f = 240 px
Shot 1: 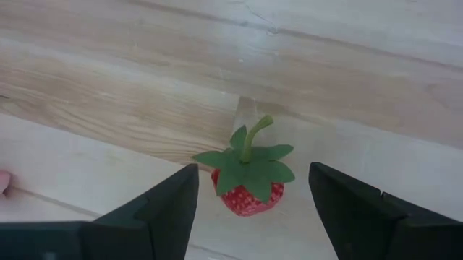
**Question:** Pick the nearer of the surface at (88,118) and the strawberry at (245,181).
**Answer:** the strawberry at (245,181)

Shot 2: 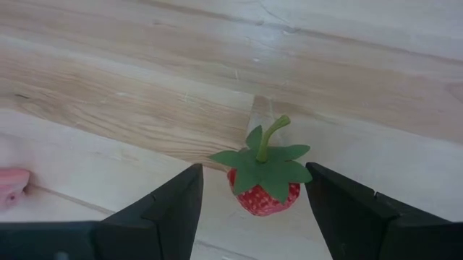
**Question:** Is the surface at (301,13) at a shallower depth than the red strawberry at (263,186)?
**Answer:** no

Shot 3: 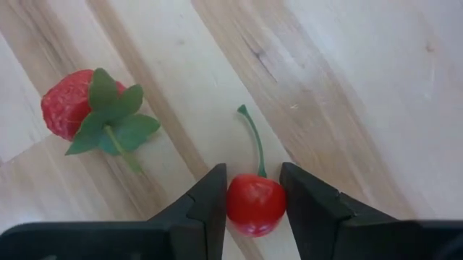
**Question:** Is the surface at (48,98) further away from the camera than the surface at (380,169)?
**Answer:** no

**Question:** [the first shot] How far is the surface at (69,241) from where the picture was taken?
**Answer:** about 3.6 centimeters

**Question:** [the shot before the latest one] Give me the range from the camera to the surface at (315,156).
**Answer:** about 11.7 centimeters

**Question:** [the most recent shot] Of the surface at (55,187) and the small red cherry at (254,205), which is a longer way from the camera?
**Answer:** the surface at (55,187)

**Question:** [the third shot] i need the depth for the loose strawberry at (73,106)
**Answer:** about 8.5 centimeters

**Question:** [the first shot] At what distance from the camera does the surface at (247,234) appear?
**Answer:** about 12.7 centimeters

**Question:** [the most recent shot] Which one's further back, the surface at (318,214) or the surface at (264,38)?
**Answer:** the surface at (264,38)

